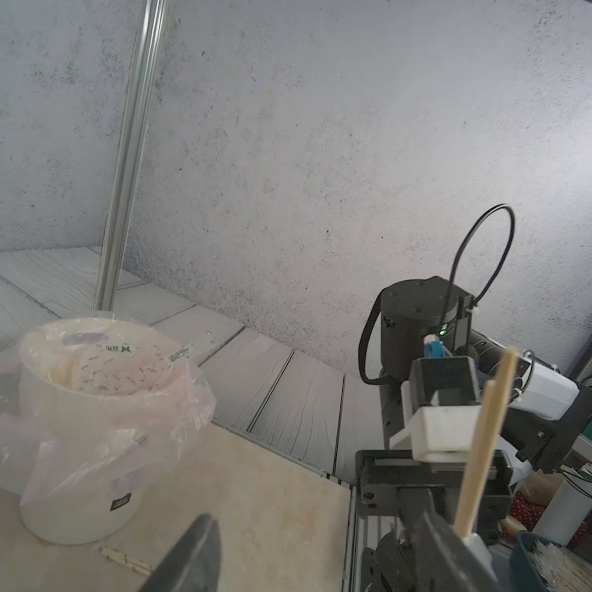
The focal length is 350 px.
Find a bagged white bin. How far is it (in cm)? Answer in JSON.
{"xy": [91, 406], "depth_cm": 38.0}
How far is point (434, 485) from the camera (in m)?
0.212
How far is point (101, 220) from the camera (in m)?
0.759
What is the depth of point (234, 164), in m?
0.716
